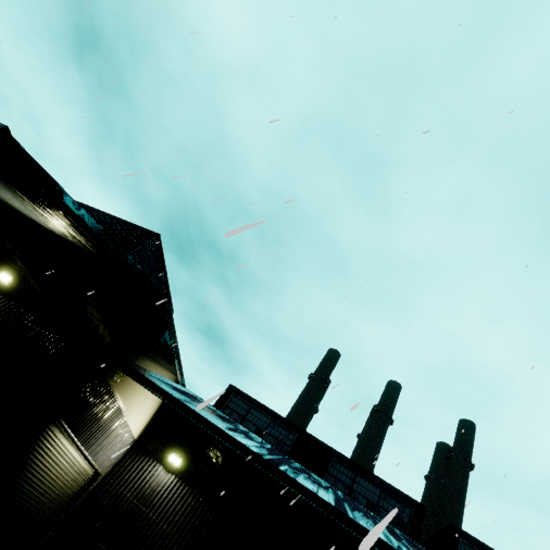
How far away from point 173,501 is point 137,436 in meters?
2.82

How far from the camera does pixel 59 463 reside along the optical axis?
10615 mm

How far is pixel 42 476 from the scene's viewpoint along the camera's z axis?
403 inches

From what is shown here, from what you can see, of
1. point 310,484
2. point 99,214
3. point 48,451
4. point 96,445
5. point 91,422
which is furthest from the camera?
point 99,214

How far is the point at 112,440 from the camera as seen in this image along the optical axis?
12.3 m

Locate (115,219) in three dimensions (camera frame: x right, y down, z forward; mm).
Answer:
(-6800, -2381, 15014)

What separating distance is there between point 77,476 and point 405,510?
1360 centimetres

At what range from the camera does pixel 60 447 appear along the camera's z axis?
10.3 m

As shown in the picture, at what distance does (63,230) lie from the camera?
1028 cm

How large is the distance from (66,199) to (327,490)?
33.3ft

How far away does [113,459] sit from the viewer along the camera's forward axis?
12884mm

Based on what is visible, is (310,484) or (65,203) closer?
(65,203)

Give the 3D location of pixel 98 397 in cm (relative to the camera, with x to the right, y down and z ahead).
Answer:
(-534, 372, 1061)

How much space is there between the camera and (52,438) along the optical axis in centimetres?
991

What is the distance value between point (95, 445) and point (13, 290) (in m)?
5.62

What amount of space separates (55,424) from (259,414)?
10324 mm

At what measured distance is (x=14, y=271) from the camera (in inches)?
460

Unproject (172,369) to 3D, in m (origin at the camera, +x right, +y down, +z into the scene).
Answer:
(-4.07, 3.76, 13.89)

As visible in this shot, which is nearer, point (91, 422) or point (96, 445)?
point (91, 422)

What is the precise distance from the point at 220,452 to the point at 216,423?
5.60 meters

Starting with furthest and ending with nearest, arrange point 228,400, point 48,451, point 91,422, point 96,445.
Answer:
1. point 228,400
2. point 96,445
3. point 91,422
4. point 48,451

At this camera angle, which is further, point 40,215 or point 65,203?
point 40,215

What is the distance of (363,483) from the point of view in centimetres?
1617
